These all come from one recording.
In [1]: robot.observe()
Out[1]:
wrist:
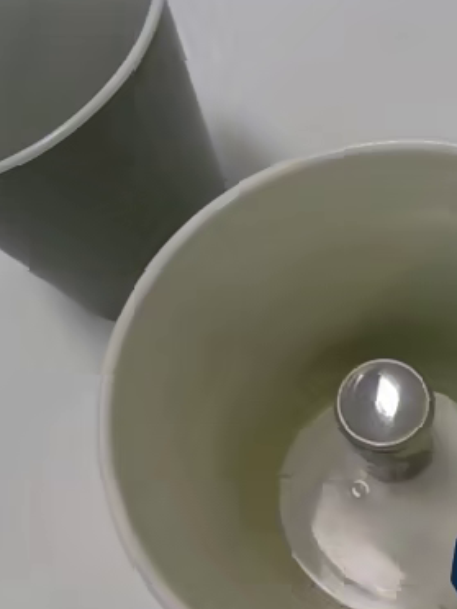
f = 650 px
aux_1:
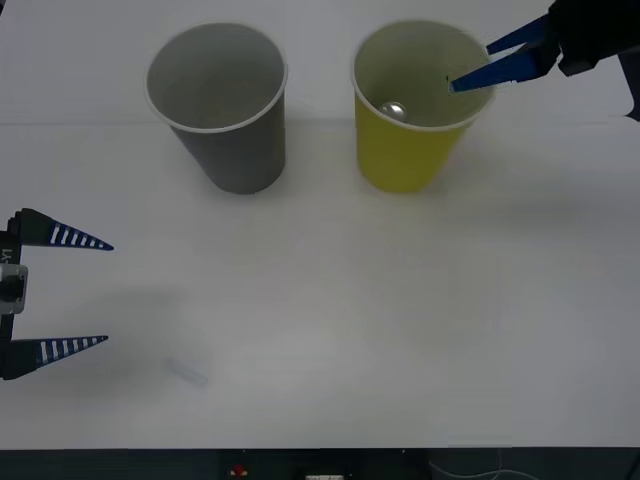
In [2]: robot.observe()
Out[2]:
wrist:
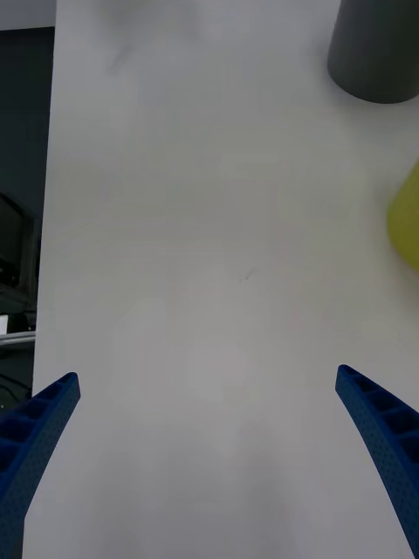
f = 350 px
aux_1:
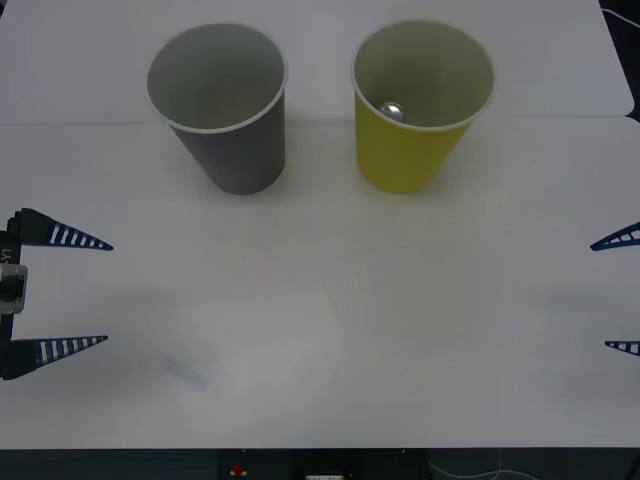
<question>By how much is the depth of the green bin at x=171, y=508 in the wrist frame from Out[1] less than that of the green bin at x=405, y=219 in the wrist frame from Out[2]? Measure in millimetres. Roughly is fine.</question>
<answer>111 mm</answer>
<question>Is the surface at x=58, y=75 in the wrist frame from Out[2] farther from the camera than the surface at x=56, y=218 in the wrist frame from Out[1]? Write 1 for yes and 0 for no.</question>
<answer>1</answer>
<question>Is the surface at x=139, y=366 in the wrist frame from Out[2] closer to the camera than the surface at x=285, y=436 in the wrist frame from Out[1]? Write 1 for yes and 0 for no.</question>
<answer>1</answer>
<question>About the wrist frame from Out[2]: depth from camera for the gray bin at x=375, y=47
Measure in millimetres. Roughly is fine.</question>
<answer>440 mm</answer>
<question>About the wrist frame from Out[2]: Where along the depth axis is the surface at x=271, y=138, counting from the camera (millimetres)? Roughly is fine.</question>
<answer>473 mm</answer>
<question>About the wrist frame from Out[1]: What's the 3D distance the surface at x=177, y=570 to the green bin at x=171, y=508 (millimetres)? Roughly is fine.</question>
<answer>37 mm</answer>
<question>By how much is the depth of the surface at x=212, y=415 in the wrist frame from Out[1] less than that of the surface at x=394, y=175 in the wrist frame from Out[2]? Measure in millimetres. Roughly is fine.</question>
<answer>119 mm</answer>
